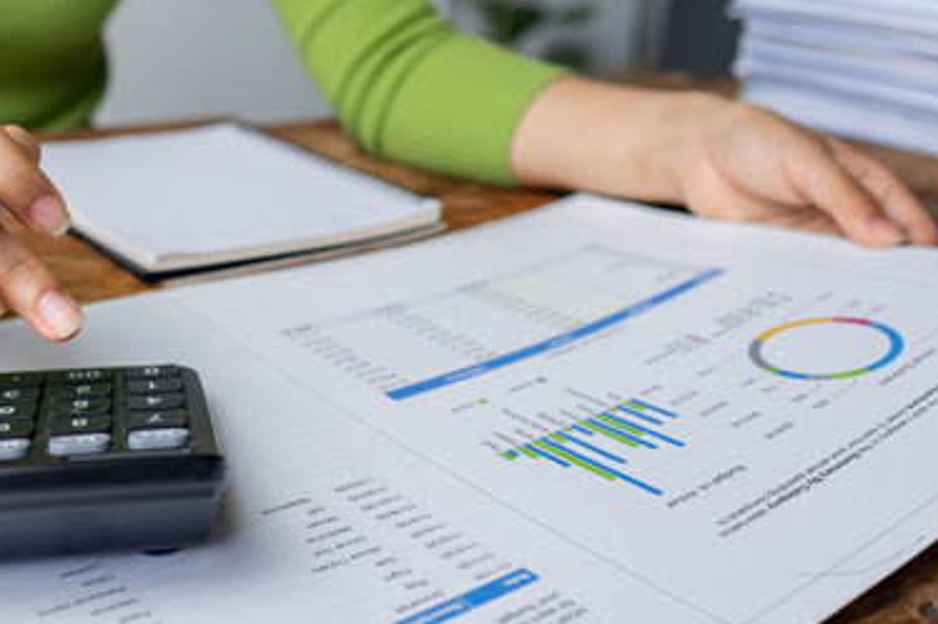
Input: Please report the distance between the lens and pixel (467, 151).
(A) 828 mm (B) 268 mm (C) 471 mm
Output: A
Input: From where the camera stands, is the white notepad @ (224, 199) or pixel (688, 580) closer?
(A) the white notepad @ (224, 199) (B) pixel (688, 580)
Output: B
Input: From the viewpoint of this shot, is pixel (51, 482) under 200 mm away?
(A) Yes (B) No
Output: B
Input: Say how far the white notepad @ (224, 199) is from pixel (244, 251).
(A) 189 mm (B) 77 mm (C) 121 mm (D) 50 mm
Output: B
